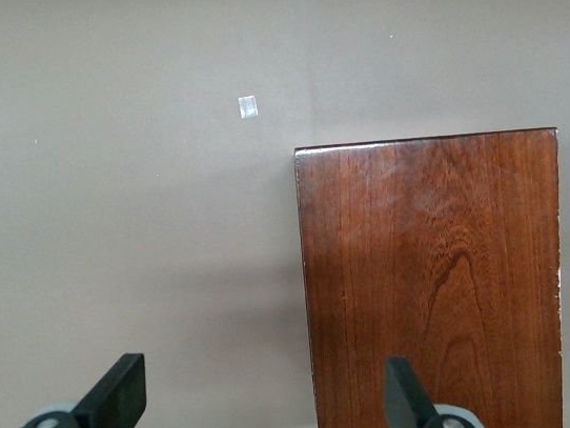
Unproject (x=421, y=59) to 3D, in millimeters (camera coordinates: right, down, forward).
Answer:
(197, -224, 582)

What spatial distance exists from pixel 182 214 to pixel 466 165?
0.394 meters

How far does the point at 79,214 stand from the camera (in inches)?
23.78

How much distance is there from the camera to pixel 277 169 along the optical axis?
23.55 inches

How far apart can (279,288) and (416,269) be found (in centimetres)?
26.2

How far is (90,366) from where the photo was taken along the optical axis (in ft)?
2.060

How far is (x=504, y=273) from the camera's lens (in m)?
0.403

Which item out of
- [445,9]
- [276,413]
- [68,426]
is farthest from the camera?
[276,413]

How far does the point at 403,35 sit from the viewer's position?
0.579 metres

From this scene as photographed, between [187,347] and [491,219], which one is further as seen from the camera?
[187,347]

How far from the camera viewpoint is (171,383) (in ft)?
2.069

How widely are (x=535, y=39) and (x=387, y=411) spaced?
63.2cm

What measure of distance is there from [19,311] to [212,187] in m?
0.351

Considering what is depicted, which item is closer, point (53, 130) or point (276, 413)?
point (53, 130)

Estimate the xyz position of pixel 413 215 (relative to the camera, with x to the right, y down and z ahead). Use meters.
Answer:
(0.126, 0.001, 0.396)

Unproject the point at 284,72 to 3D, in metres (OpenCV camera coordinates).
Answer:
(-0.001, -0.204, 0.584)

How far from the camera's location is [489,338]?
1.345 ft

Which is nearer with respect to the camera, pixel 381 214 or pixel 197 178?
pixel 381 214

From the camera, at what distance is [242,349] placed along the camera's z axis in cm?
62.6

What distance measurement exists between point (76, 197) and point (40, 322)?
201mm

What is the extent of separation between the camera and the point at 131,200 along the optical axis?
0.602 meters

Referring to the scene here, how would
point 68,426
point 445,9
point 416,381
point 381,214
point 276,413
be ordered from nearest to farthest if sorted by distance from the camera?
point 68,426
point 416,381
point 381,214
point 445,9
point 276,413

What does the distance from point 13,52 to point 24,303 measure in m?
0.368
